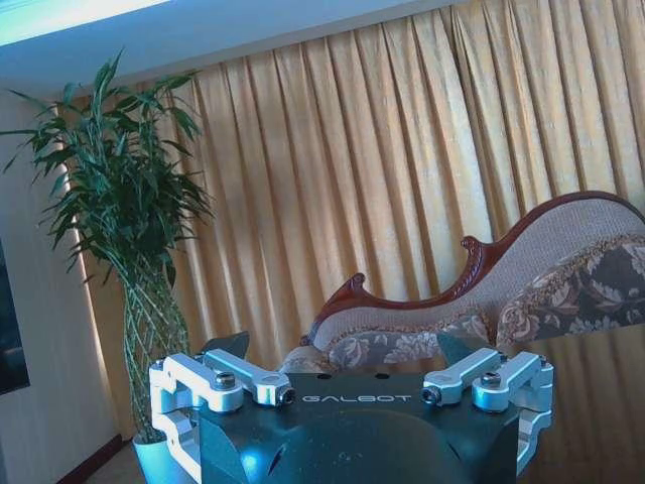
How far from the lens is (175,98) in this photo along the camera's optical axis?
2.578 metres

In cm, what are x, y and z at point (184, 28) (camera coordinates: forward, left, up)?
(198.6, 70.2, 110.4)

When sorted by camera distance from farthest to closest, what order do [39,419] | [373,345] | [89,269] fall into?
[89,269]
[39,419]
[373,345]

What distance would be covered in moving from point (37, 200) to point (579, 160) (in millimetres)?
3278

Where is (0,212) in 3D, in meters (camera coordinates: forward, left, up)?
(2.122, 1.745, 0.190)

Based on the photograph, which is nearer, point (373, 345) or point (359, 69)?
point (373, 345)

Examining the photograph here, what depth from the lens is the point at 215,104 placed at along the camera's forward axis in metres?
2.557

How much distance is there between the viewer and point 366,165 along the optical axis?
8.099 feet

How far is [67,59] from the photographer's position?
6.741 feet

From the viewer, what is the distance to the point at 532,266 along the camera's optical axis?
178.7cm

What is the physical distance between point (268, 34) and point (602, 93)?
78.51 inches

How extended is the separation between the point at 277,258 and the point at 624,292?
1.791 metres

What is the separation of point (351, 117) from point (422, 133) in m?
0.452

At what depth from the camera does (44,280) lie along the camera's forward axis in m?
2.315

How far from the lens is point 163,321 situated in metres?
1.897

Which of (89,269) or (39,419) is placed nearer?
(39,419)

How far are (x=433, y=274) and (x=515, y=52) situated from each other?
4.723 feet

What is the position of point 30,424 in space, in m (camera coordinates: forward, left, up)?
(2.059, 1.534, -0.923)

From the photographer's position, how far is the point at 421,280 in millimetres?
2451

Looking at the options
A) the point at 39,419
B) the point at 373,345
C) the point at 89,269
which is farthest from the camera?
the point at 89,269

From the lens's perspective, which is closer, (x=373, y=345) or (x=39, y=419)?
(x=373, y=345)

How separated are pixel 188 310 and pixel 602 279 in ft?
7.382

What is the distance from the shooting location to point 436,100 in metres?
2.412
